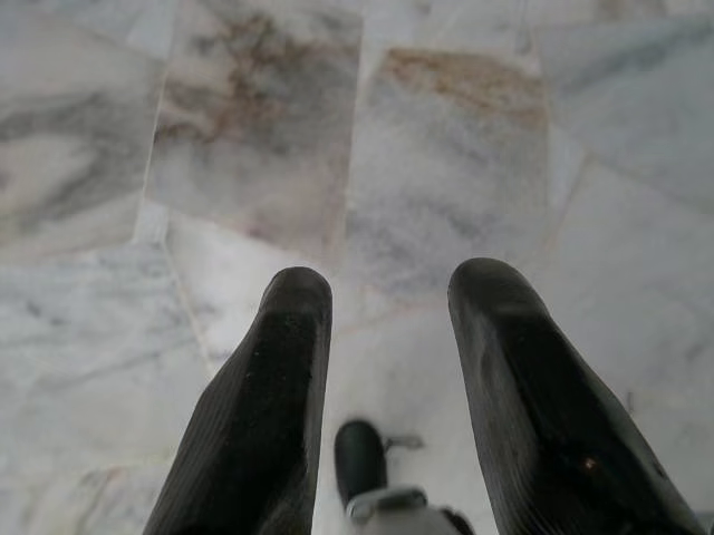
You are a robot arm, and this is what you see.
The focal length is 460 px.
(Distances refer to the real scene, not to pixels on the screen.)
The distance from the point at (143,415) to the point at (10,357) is 211mm.
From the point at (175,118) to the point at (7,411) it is 487mm.
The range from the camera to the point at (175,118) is 703mm.
